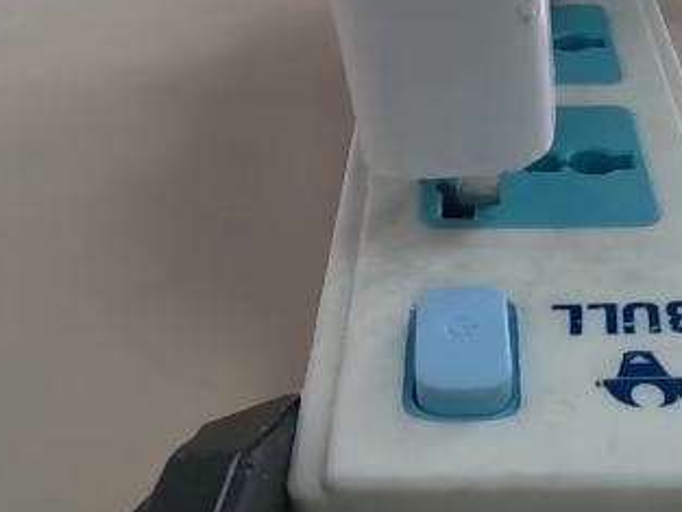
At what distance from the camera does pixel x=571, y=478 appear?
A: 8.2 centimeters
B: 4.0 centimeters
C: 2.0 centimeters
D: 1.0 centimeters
A
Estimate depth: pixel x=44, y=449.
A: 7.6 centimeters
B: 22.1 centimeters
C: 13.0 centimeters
C
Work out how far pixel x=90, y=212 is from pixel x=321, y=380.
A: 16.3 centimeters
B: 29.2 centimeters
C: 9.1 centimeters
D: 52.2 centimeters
C
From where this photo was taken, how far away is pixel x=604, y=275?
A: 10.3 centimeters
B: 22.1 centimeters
A
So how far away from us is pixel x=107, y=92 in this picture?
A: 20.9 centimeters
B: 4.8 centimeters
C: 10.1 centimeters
A
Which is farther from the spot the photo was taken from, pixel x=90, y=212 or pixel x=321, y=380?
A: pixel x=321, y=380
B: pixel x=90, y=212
B
